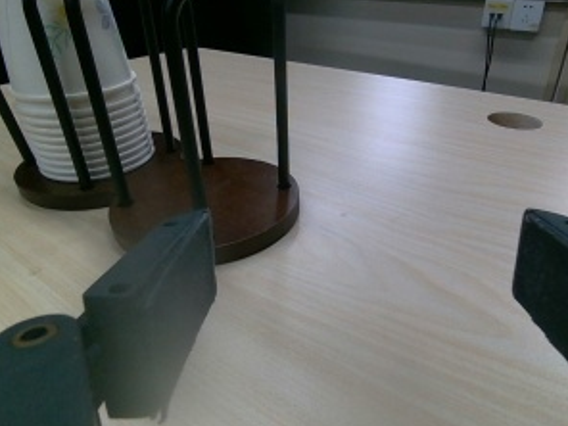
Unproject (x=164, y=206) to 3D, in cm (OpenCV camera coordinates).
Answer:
(-6.6, -0.4, 24.3)

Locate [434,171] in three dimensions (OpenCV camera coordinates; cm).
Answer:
(10.8, -2.9, 28.7)

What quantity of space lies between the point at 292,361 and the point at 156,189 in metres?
0.148

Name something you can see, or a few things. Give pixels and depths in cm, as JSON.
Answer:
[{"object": "holder", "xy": [240, 202], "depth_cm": 24.1}, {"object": "cups", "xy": [75, 100], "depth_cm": 25.2}]

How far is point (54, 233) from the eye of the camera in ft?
0.809

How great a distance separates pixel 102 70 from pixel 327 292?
18.7 centimetres

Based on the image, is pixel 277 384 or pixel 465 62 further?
pixel 465 62

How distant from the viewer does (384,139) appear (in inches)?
13.52

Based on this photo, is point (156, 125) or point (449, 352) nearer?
point (449, 352)

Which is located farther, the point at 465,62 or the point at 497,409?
the point at 465,62

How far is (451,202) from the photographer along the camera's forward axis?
251 mm

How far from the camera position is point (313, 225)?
239mm

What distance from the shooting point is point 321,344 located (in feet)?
0.542

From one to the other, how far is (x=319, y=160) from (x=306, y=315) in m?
0.158

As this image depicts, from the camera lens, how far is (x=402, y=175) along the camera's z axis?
0.286 meters

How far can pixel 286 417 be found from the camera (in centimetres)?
14.0

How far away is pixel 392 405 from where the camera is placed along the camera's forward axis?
0.140 meters

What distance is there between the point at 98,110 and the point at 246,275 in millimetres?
111
